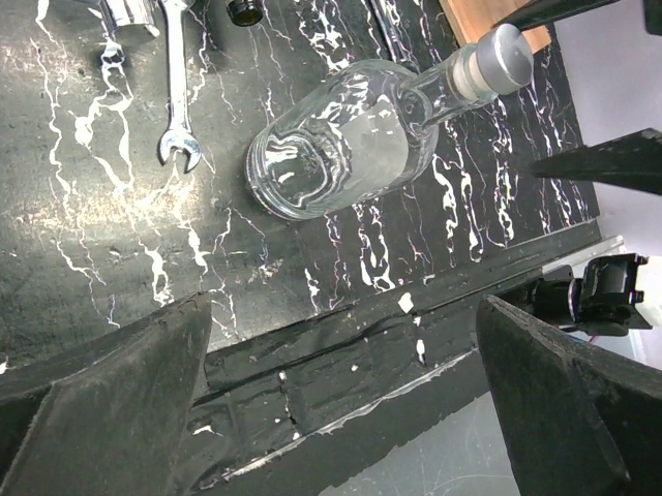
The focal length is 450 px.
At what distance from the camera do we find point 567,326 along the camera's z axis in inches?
21.90

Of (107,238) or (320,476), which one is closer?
(107,238)

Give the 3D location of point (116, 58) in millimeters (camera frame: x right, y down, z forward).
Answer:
(-165, -146, 350)

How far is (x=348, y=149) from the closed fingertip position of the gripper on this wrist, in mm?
175

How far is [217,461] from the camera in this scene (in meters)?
0.353

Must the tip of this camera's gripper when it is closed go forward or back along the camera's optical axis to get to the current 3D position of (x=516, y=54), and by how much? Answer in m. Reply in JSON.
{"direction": "forward", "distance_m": 0.072}

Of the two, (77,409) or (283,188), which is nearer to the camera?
(77,409)

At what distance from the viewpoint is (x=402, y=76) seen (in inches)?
11.36

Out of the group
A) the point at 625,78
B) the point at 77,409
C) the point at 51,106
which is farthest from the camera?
the point at 625,78

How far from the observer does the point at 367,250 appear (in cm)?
46.1

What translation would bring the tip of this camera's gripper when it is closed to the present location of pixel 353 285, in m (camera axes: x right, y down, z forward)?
(0.019, 0.018, 0.296)

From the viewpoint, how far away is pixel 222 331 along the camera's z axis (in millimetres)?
368

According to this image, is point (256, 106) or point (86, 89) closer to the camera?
point (86, 89)

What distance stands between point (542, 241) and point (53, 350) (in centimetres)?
60.8

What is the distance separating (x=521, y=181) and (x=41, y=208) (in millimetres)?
575

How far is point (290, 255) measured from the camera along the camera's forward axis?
411mm

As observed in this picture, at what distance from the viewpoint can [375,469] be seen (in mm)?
429

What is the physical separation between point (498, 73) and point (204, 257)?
0.257m

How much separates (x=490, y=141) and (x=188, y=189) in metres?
0.421

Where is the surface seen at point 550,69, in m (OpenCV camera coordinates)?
(0.364, -0.295, 0.722)

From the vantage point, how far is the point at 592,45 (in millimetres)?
735

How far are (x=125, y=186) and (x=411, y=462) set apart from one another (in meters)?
0.375

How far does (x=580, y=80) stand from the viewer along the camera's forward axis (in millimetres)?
751

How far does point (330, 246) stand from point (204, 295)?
0.429ft

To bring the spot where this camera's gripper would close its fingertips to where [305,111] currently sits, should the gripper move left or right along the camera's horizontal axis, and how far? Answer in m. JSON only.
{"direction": "left", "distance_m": 0.021}

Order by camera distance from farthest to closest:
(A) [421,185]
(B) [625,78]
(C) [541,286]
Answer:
(B) [625,78]
(C) [541,286]
(A) [421,185]

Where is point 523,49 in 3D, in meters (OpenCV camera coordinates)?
(0.100, -0.103, 0.226)
